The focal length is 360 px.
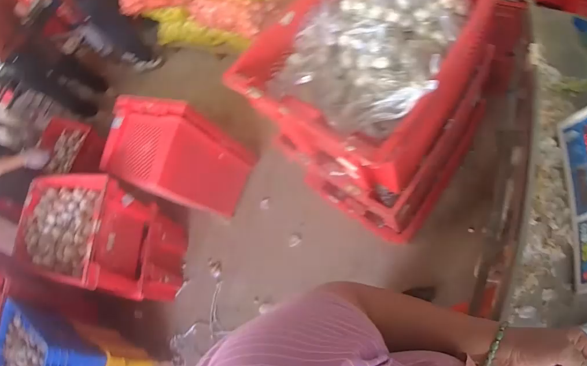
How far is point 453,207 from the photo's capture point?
1.364 meters

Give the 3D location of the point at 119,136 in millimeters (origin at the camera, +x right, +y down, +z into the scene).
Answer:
(-741, -178, 1372)

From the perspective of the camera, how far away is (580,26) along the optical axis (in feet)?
1.951

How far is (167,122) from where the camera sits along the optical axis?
1.234 metres

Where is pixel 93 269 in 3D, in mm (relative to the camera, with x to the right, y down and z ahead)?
(-709, 336, 1108)

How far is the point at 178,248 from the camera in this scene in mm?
1682

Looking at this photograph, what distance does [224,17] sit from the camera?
1.673 m

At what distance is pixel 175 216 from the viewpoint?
5.482 feet

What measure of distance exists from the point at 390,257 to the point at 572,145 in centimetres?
87.4

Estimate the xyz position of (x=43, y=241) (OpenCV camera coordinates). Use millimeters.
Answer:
(-1131, 316, 1318)

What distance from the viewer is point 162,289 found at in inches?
59.56

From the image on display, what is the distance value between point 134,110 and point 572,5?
1.737m

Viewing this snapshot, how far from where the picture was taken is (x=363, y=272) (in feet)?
4.389

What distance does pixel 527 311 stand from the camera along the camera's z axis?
489 millimetres

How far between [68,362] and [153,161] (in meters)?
0.849
